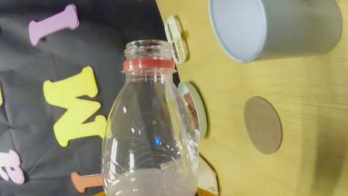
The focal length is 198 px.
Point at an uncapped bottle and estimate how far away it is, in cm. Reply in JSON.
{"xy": [150, 160], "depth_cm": 10.1}
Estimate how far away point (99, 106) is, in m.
0.823
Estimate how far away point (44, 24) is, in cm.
79.9
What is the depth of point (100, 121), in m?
0.824
